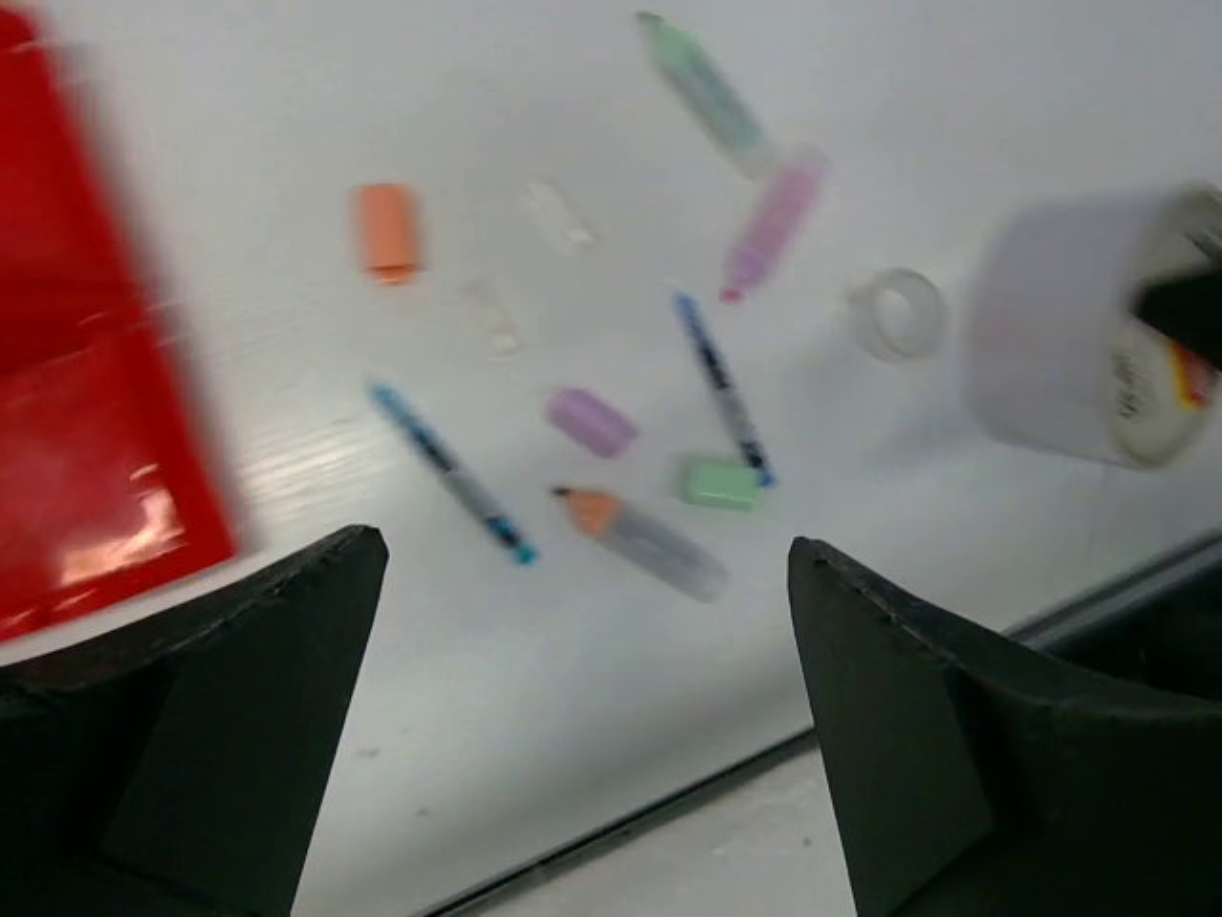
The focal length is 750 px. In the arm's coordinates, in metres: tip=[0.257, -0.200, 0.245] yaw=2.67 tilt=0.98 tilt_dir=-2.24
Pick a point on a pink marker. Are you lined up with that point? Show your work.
Pink marker: pixel (787, 199)
Spot straight below the gripper: (468, 529)
Gap right in the image ≈ 0.171 m
Gap up in the image ≈ 0.184 m
Image right, in the arm's axes = (cos(yaw), sin(yaw)) = (cos(2.67), sin(2.67)) = (-0.891, 0.454)
Image up, in the arm's axes = (-sin(yaw), cos(yaw)) = (-0.454, -0.891)
Move = gap right × image right + gap up × image up = 0.171 × (-0.891, 0.454) + 0.184 × (-0.454, -0.891) = (-0.236, -0.086) m
Goal = tip + move = (0.257, -0.200) + (-0.236, -0.086) = (0.021, -0.286) m
Distance to move = √((-0.236)² + (-0.086)²) = 0.251 m
Lined up (within 0.02 m)? 0.251 ≥ 0.02, so no
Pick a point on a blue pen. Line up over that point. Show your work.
Blue pen: pixel (468, 491)
Spot straight below the gripper: (468, 529)
Gap right in the image ≈ -0.001 m
Gap up in the image ≈ 0.019 m
Image right, in the arm's axes = (cos(yaw), sin(yaw)) = (cos(2.67), sin(2.67)) = (-0.891, 0.454)
Image up, in the arm's axes = (-sin(yaw), cos(yaw)) = (-0.454, -0.891)
Move = gap right × image right + gap up × image up = -0.001 × (-0.891, 0.454) + 0.019 × (-0.454, -0.891) = (-0.008, -0.017) m
Goal = tip + move = (0.257, -0.200) + (-0.008, -0.017) = (0.249, -0.217) m
Distance to move = √((-0.008)² + (-0.017)²) = 0.019 m
Already lined up (within 0.02 m)? 0.019 < 0.02, so yes
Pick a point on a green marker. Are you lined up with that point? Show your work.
Green marker: pixel (676, 52)
Spot straight below the gripper: (468, 529)
Gap right in the image ≈ 0.105 m
Gap up in the image ≈ 0.257 m
Image right, in the arm's axes = (cos(yaw), sin(yaw)) = (cos(2.67), sin(2.67)) = (-0.891, 0.454)
Image up, in the arm's axes = (-sin(yaw), cos(yaw)) = (-0.454, -0.891)
Move = gap right × image right + gap up × image up = 0.105 × (-0.891, 0.454) + 0.257 × (-0.454, -0.891) = (-0.210, -0.181) m
Goal = tip + move = (0.257, -0.200) + (-0.210, -0.181) = (0.047, -0.381) m
Distance to move = √((-0.210)² + (-0.181)²) = 0.277 m
Lined up (within 0.02 m)? 0.277 ≥ 0.02, so no
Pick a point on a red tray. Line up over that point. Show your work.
Red tray: pixel (111, 514)
Spot straight below the gripper: (468, 529)
Gap right in the image ≈ -0.158 m
Gap up in the image ≈ 0.006 m
Image right, in the arm's axes = (cos(yaw), sin(yaw)) = (cos(2.67), sin(2.67)) = (-0.891, 0.454)
Image up, in the arm's axes = (-sin(yaw), cos(yaw)) = (-0.454, -0.891)
Move = gap right × image right + gap up × image up = -0.158 × (-0.891, 0.454) + 0.006 × (-0.454, -0.891) = (0.138, -0.077) m
Goal = tip + move = (0.257, -0.200) + (0.138, -0.077) = (0.395, -0.277) m
Distance to move = √(0.138² + (-0.077)²) = 0.158 m
Already lined up (within 0.02 m)? 0.158 ≥ 0.02, so no
